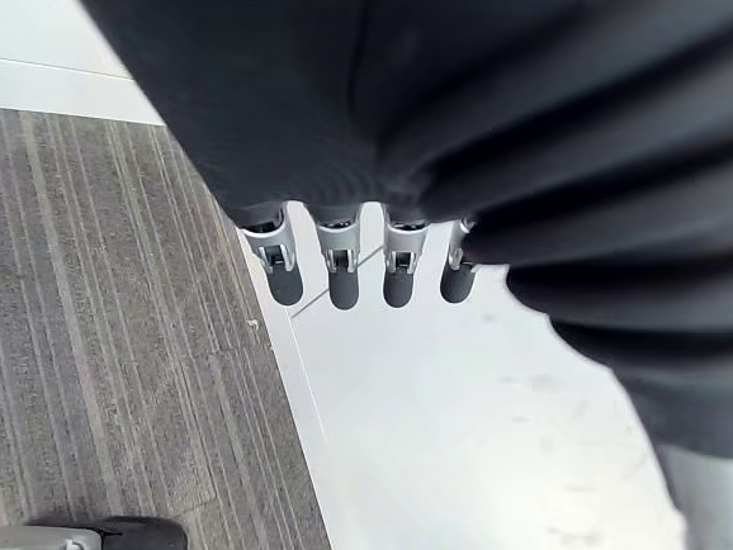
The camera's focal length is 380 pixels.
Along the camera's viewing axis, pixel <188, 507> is 0.558 m out.
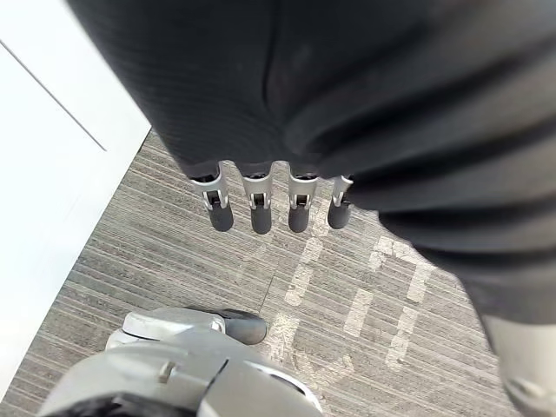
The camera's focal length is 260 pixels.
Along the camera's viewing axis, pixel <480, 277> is 0.068 m out.
